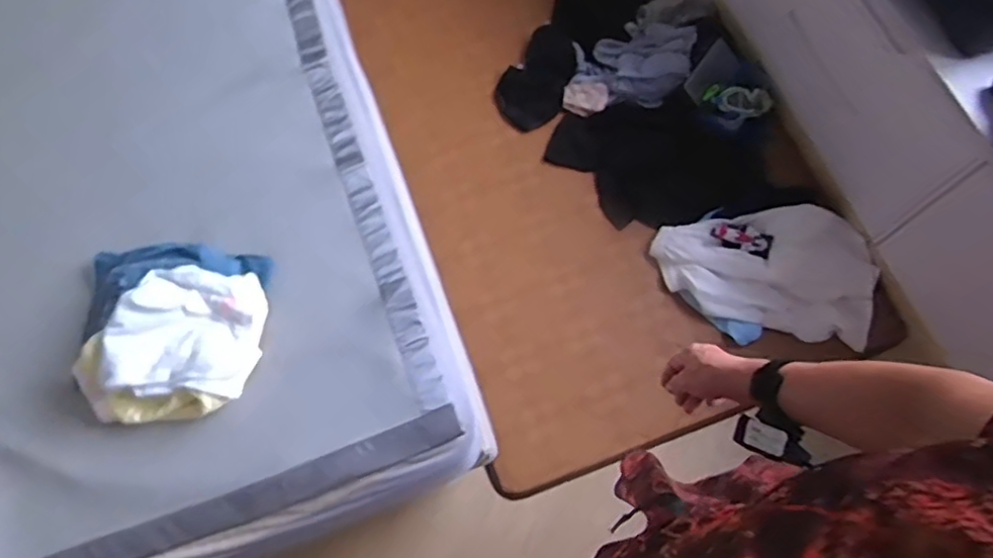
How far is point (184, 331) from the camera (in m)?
0.982
